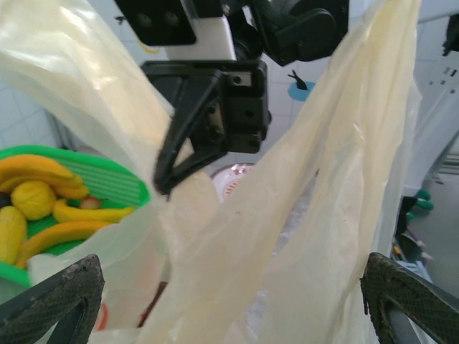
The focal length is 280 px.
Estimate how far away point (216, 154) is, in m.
0.21
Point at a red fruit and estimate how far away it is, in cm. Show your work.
Location: (90, 202)
Opposite edges: (80, 202), (100, 202)
Span in the image = 100 - 80 = 20 px
Real span: about 3.7 cm
Distance = focal length * real span / span in the image = 280 * 3.7 / 20 = 51.8 cm
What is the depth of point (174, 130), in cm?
17.3
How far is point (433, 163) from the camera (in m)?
0.40
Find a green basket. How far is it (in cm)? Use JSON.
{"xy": [109, 182], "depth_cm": 56.0}
